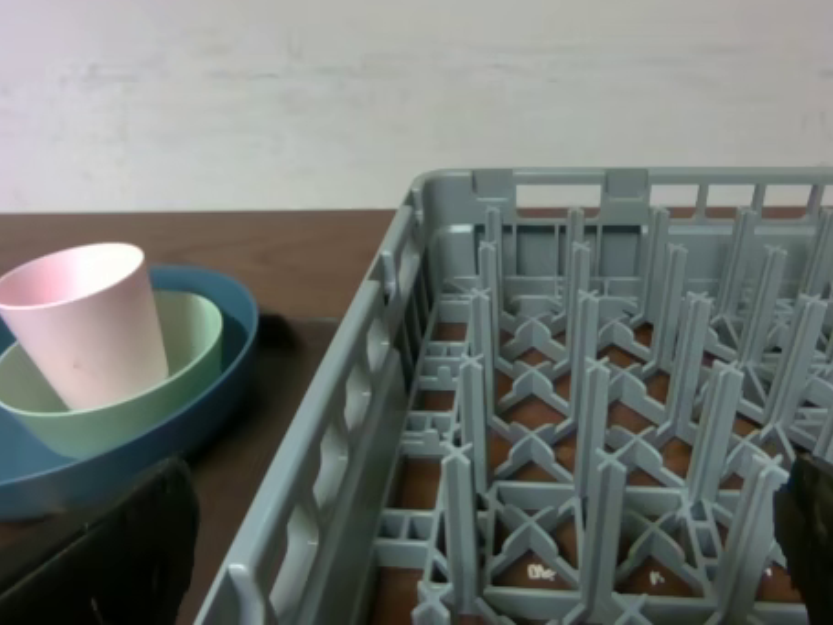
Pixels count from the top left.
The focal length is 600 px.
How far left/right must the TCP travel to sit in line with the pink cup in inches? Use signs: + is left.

+8.2

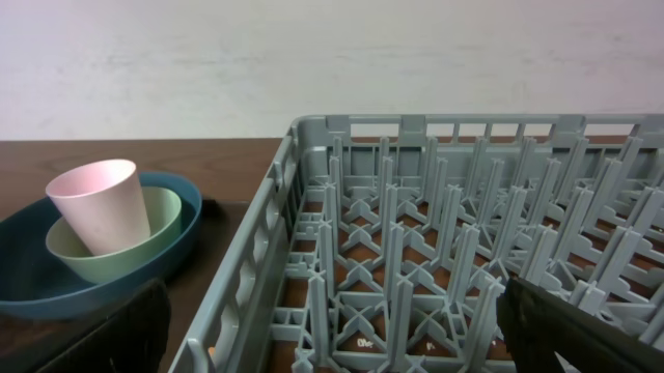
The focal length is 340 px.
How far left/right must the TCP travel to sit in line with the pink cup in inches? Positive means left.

+8.1

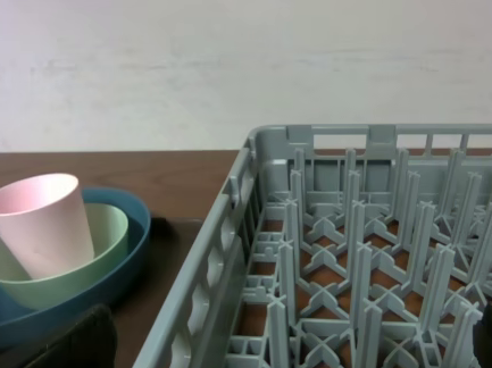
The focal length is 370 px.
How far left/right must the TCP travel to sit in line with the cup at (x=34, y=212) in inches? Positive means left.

+8.1

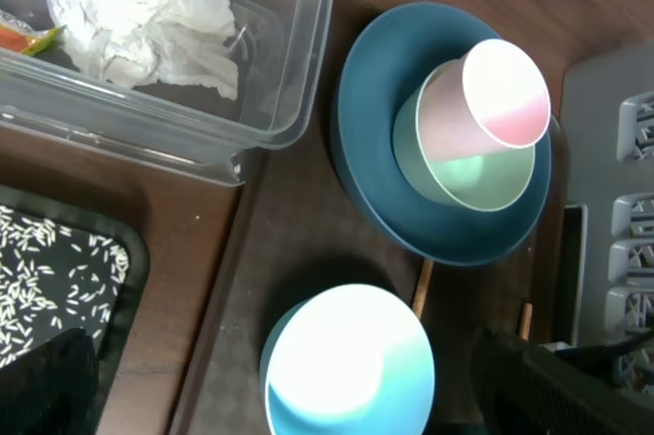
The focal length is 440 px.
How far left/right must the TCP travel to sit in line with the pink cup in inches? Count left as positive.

-5.7

